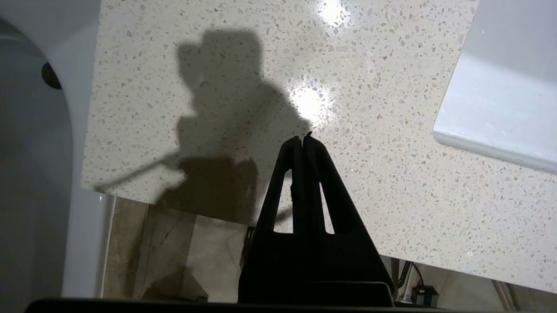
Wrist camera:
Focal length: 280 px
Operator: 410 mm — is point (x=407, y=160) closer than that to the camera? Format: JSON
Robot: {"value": true}
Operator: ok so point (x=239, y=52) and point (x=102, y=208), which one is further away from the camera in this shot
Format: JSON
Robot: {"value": "point (x=102, y=208)"}
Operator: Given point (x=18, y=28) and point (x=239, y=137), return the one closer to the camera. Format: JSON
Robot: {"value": "point (x=239, y=137)"}
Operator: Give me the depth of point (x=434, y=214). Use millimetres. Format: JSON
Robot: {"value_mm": 292}
